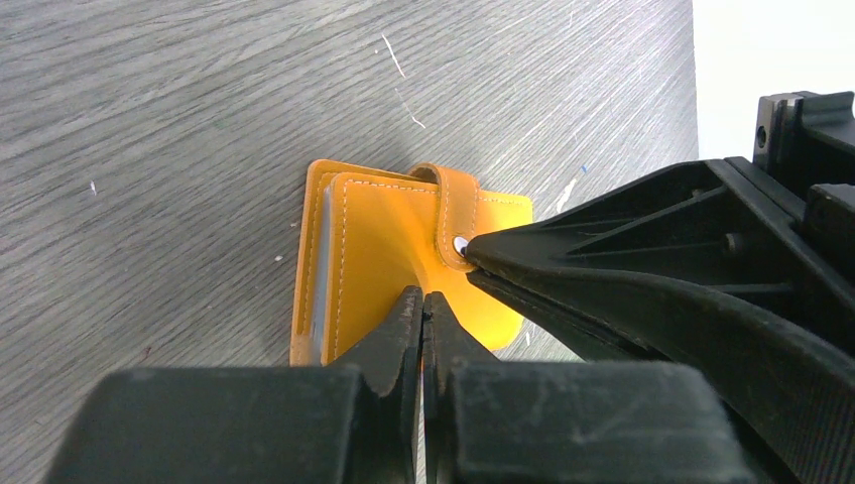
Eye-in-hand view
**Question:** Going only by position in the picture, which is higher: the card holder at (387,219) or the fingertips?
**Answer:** the card holder at (387,219)

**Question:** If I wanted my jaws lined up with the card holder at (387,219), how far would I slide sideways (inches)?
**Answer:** left: 0.4

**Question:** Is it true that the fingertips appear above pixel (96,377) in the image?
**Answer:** yes

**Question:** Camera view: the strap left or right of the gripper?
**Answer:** right

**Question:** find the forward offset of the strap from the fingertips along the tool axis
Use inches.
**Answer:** 1.5

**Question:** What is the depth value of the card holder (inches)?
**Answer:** 5.5

